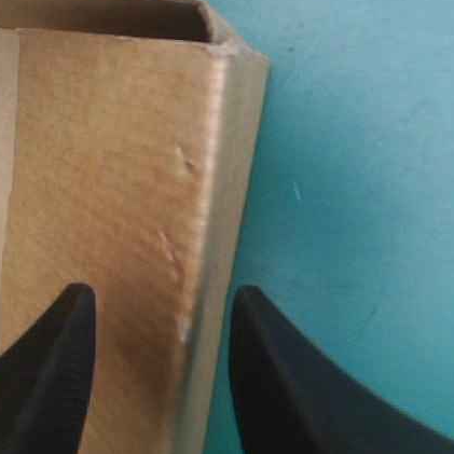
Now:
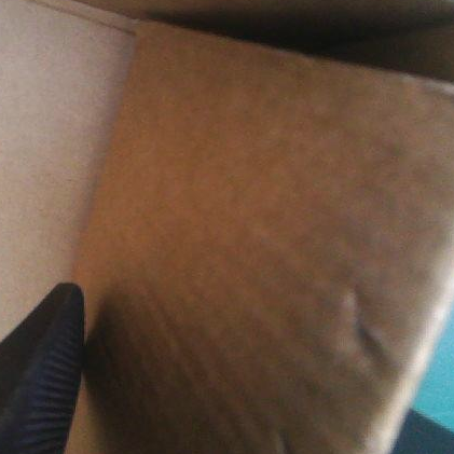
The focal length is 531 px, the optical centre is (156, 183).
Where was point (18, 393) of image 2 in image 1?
on the gripper
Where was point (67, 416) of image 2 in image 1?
on the gripper
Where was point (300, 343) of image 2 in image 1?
on the gripper
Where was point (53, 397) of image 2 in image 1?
on the gripper
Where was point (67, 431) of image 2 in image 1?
on the gripper
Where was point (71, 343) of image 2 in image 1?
on the gripper
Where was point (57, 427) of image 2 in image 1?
on the gripper
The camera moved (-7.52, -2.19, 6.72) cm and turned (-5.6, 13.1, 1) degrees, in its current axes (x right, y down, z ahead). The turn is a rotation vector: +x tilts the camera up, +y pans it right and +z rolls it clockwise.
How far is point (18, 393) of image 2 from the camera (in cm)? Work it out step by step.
Match in image 1: it moves with the camera, so can't triangulate
Depth by eye: about 7.6 cm
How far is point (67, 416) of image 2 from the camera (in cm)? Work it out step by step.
Match in image 1: it moves with the camera, so can't triangulate
Depth by eye: about 10.5 cm
